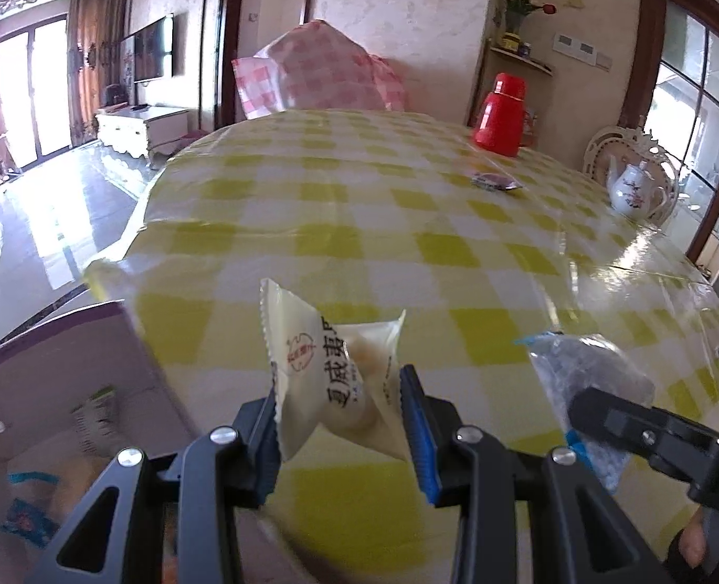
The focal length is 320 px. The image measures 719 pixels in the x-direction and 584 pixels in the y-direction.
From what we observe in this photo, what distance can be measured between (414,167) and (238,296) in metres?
0.399

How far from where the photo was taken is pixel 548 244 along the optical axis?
370mm

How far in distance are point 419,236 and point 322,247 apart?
102 mm

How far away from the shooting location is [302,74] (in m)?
1.054

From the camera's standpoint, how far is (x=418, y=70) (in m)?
1.255

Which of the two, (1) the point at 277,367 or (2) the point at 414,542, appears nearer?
(1) the point at 277,367

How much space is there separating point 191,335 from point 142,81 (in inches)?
170.59

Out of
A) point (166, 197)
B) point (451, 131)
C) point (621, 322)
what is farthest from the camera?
point (451, 131)

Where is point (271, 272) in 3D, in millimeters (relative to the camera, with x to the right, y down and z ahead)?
(-66, -15, 238)

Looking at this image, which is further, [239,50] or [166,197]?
[239,50]

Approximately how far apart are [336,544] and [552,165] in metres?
1.128

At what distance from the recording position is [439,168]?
0.530 m

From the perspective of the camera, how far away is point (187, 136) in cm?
242.6

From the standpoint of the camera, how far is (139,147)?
2.302m

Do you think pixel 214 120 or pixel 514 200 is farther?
pixel 214 120

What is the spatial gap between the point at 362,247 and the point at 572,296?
224 millimetres

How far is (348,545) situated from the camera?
10.9cm

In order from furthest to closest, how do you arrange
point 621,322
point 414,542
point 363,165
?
point 363,165
point 621,322
point 414,542

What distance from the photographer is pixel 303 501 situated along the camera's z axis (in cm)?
12.3

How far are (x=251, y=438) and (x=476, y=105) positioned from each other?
5.216ft

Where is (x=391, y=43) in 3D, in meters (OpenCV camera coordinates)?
(0.167, -1.218, 1.236)

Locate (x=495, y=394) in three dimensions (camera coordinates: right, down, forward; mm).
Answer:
(85, 64, 183)

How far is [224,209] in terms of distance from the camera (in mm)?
305
